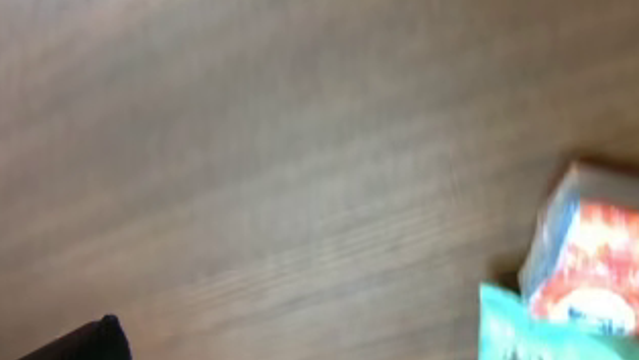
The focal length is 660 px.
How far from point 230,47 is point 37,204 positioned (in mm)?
146

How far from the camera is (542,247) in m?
0.28

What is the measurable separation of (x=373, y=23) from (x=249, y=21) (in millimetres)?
48

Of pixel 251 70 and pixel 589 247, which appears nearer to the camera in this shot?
pixel 589 247

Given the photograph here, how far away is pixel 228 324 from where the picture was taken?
0.38m

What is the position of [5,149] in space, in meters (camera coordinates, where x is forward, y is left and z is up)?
(0.333, 0.141, 0.016)

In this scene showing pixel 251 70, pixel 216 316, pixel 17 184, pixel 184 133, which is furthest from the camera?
pixel 216 316

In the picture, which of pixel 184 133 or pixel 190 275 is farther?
pixel 190 275

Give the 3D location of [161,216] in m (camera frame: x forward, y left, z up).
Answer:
(0.338, 0.073, -0.016)

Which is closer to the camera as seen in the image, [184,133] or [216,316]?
[184,133]

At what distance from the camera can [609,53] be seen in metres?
0.23

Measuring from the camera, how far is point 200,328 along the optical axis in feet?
1.28

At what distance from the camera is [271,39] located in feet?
0.85

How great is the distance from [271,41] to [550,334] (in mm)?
181

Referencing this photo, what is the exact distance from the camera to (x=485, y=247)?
303mm

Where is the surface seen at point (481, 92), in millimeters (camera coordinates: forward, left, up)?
(251, -63, 34)

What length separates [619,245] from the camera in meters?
0.24

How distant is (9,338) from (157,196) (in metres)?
0.17

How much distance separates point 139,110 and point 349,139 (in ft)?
0.30

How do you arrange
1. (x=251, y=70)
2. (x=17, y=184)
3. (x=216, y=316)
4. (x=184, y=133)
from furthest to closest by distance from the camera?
1. (x=216, y=316)
2. (x=17, y=184)
3. (x=184, y=133)
4. (x=251, y=70)

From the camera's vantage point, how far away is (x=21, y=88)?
12.07 inches

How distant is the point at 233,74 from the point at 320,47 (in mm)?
40

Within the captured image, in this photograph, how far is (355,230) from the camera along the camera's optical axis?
0.32 metres
